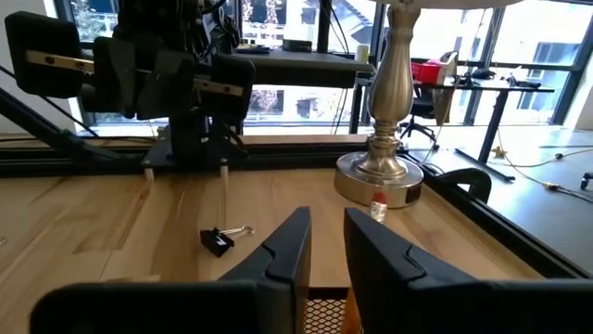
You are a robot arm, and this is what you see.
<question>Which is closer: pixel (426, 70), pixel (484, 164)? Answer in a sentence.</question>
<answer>Between pixel (426, 70) and pixel (484, 164), the one that comes first in depth is pixel (426, 70).</answer>
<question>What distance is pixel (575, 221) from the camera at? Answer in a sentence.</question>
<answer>The photo places pixel (575, 221) at a depth of 2.10 meters.</answer>
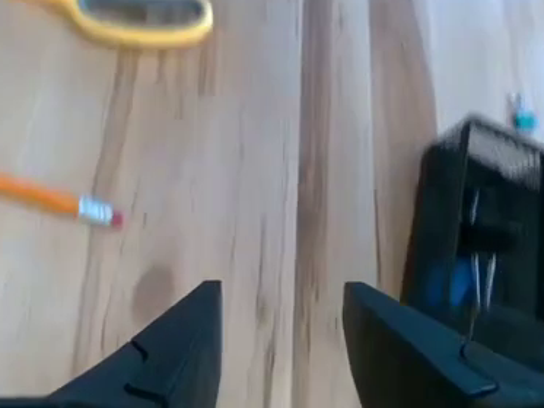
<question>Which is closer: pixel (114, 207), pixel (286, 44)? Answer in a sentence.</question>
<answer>Between pixel (114, 207) and pixel (286, 44), the one that comes first in depth is pixel (114, 207).</answer>
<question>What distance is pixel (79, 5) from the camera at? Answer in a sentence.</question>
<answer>The photo places pixel (79, 5) at a depth of 0.23 meters.</answer>
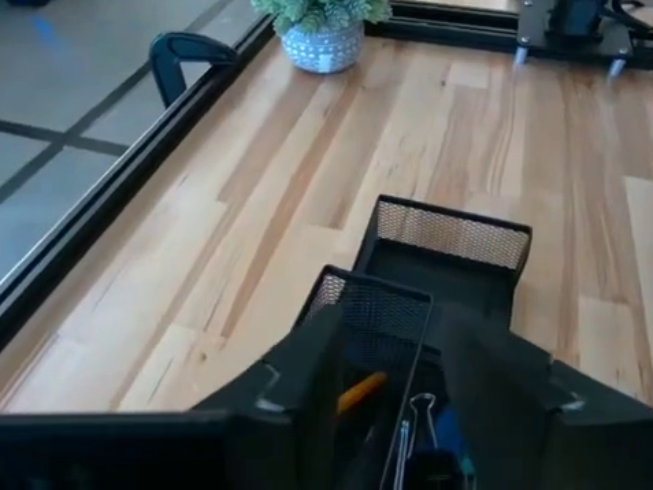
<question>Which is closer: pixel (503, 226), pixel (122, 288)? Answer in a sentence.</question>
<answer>Between pixel (503, 226) and pixel (122, 288), the one that comes first in depth is pixel (503, 226).</answer>
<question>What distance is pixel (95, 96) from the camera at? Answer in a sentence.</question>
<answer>The photo places pixel (95, 96) at a depth of 2.20 meters.</answer>
